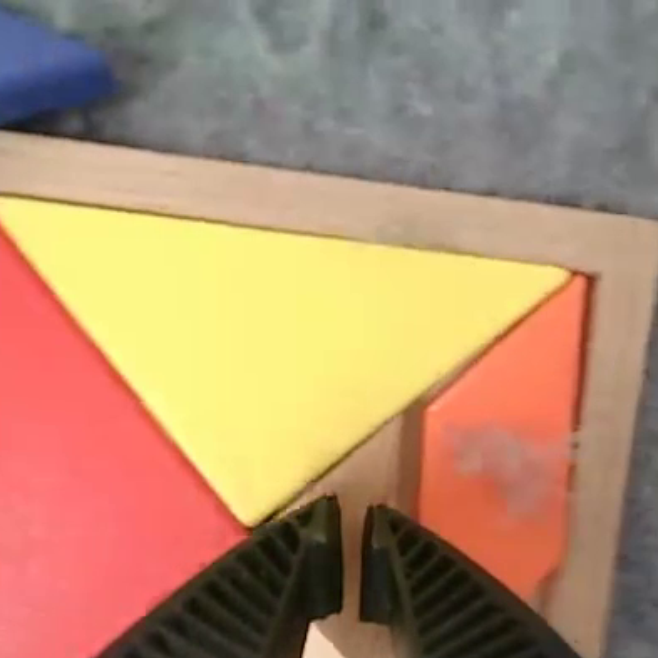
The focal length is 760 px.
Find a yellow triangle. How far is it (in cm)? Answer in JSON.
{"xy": [263, 334], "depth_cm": 12.8}
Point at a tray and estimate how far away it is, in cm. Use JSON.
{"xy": [354, 200], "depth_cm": 12.8}
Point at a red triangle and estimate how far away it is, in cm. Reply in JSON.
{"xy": [54, 504], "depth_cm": 12.7}
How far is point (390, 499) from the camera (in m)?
0.135
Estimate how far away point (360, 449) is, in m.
0.131
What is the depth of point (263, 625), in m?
0.098
